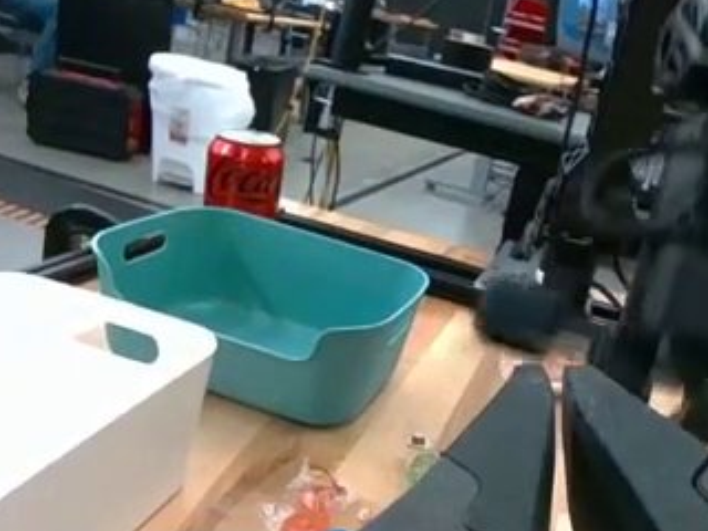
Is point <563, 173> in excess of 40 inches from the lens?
no
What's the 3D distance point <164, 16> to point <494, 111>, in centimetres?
336.7 centimetres
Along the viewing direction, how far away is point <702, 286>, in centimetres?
27.7 centimetres
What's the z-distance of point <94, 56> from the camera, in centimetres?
417.9 centimetres
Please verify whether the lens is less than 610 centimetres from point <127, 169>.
yes
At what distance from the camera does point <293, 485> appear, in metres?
0.409 metres
